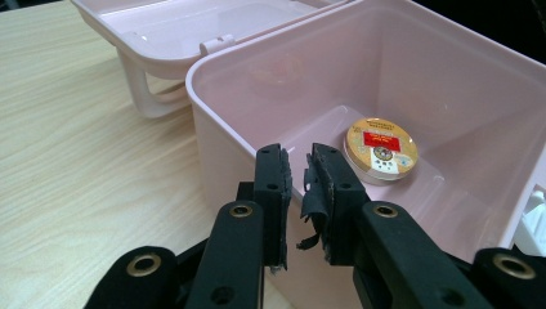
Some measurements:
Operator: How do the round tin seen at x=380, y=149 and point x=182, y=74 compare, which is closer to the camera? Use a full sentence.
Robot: Comparing the round tin seen at x=380, y=149 and point x=182, y=74, the smaller distance from the camera belongs to point x=182, y=74.
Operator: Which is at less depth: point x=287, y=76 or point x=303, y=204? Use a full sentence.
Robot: When point x=287, y=76 and point x=303, y=204 are compared by distance to the camera, the closer is point x=303, y=204.
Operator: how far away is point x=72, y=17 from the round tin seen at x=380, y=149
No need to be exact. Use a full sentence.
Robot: Taking depth into account, the round tin seen at x=380, y=149 and point x=72, y=17 are 0.43 metres apart.
